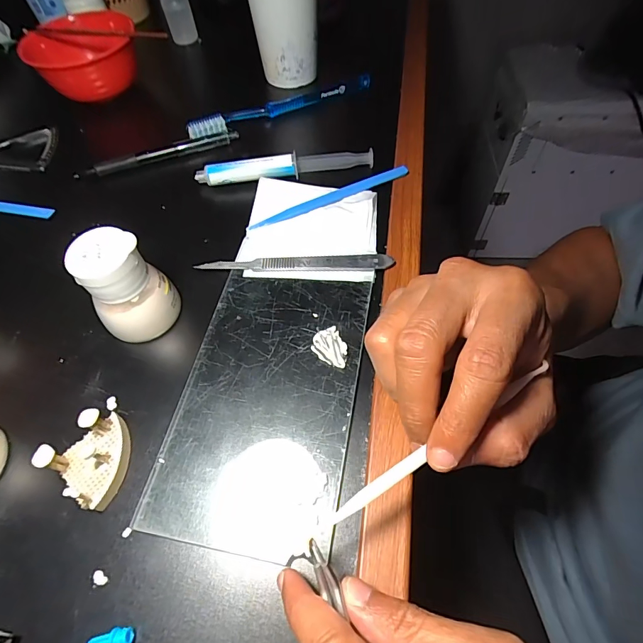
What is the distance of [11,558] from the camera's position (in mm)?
200

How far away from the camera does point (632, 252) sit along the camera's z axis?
31.5 cm

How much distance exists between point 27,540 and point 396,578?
188 millimetres

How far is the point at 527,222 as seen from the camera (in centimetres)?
110.9

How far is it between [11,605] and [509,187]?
1.142 metres

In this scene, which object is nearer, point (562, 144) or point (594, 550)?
point (594, 550)

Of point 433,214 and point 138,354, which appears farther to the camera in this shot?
point 433,214

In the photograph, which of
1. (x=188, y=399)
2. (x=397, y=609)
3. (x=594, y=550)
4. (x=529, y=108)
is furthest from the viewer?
(x=529, y=108)

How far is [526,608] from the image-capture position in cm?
37.0

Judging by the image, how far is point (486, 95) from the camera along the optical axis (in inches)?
42.10

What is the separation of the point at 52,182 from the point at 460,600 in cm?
53.8

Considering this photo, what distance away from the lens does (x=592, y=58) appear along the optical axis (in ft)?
2.640

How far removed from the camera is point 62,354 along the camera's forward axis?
0.259m

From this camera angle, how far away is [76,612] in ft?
0.614

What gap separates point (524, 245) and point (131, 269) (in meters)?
1.204

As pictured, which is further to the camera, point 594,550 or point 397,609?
point 594,550

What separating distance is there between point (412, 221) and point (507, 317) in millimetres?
154

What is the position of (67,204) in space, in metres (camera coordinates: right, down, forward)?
(-0.211, -0.097, 0.328)

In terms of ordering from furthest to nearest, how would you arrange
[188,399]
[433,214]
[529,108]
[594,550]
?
[433,214] → [529,108] → [594,550] → [188,399]

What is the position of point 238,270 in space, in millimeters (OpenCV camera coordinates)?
(-59, -37, 282)

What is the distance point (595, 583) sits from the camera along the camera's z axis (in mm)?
311

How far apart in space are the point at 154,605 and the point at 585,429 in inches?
15.34

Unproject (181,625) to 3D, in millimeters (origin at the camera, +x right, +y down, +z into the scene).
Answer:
(-65, 140, 182)
